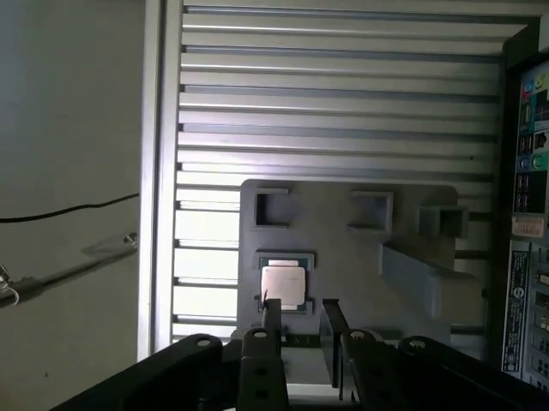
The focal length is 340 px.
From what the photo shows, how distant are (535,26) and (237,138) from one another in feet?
0.914

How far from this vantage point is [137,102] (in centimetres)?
119.8

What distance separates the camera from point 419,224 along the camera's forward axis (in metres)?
0.337

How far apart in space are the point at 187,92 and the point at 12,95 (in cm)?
124.0

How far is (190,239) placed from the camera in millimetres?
350

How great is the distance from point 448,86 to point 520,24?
3.64 inches

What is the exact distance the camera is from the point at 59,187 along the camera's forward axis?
3.967 feet

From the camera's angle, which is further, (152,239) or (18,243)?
(18,243)

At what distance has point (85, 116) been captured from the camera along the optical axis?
1202 mm

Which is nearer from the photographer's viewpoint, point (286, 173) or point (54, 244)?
point (286, 173)

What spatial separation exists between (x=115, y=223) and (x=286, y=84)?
3.475 feet

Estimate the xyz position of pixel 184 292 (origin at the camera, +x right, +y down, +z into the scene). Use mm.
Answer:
(-95, 86, 352)

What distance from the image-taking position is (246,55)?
0.342 metres

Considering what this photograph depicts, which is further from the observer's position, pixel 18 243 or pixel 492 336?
pixel 18 243

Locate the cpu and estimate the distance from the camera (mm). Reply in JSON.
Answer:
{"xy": [282, 286], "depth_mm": 327}

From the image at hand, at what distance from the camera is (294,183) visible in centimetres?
34.0

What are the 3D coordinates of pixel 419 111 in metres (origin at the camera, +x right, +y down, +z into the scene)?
(0.146, -0.099, 0.340)

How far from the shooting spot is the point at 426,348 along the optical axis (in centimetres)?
10.7
